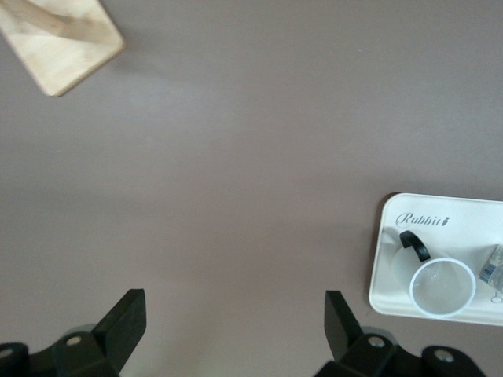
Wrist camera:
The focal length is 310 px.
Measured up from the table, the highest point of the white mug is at 9 cm.
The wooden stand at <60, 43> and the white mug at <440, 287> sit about 74 cm from each other.
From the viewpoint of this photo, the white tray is 51 cm away.
